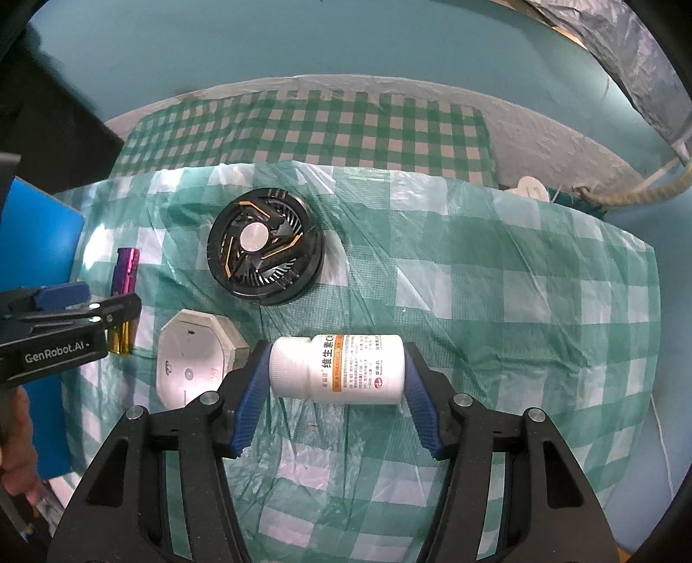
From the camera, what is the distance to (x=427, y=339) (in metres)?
0.129

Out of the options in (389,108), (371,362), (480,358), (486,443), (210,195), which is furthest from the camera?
(389,108)

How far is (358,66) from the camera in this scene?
48.5cm

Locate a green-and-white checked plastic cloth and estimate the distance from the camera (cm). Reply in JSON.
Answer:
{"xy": [498, 269], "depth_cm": 13.1}

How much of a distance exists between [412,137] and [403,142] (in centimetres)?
2.8

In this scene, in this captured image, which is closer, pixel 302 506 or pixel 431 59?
pixel 302 506

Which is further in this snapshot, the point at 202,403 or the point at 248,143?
the point at 248,143

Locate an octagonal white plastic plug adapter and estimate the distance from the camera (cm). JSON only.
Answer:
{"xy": [195, 362], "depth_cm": 11.9}

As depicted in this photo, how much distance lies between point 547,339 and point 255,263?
0.554ft

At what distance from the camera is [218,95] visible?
59.6cm

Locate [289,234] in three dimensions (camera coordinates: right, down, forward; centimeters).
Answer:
(-2.1, -2.1, 12.1)

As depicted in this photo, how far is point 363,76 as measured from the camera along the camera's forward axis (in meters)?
0.512

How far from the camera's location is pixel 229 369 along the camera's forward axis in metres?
0.117

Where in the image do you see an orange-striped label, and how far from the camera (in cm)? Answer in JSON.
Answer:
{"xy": [338, 368], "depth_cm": 10.3}

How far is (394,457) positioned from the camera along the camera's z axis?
118mm

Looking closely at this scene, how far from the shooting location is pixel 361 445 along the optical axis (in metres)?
0.121

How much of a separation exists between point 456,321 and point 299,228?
93mm

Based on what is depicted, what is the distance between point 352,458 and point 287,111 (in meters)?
0.690

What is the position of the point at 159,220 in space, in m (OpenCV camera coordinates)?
(-0.129, -0.044, 0.162)

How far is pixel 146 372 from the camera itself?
0.464 ft
